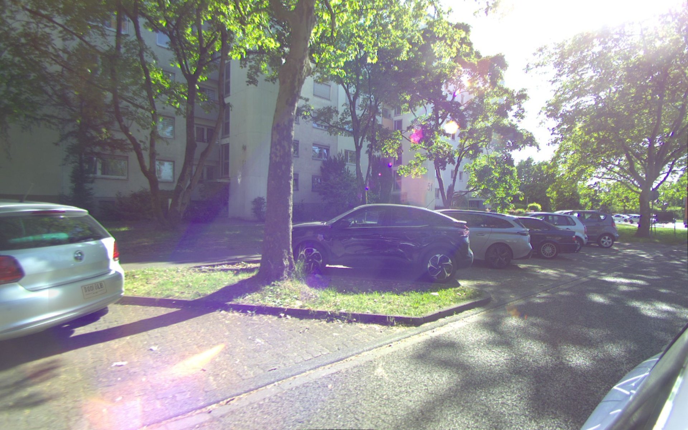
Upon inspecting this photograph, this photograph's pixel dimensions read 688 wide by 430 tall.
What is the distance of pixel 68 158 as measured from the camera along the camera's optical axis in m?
17.2

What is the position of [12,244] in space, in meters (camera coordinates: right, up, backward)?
(-2.89, -0.29, -3.15)

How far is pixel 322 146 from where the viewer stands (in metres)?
32.7

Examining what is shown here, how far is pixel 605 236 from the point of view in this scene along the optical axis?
1559cm

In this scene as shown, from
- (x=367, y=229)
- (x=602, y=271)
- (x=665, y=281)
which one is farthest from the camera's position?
(x=602, y=271)

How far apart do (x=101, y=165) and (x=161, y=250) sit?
14623 mm

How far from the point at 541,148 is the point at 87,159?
2818 centimetres

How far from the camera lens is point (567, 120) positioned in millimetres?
22243

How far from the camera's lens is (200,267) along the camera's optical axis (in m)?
7.25

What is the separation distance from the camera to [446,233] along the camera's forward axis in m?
7.14

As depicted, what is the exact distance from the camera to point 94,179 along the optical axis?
730 inches

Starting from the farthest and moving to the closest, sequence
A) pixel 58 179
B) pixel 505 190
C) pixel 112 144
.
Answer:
pixel 505 190, pixel 58 179, pixel 112 144

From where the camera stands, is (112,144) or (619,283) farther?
(112,144)

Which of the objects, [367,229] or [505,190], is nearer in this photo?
[367,229]

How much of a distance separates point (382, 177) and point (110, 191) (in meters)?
21.0

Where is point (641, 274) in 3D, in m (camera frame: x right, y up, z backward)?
(7.54, -1.52, -8.87)

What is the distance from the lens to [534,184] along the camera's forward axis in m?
71.9

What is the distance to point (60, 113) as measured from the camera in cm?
1813

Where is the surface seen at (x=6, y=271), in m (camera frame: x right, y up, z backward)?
(-2.95, -0.52, -3.16)

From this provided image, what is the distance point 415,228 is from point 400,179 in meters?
33.3

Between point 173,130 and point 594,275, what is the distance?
23.3 meters

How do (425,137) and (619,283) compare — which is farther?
(425,137)

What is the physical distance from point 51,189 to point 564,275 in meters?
23.1
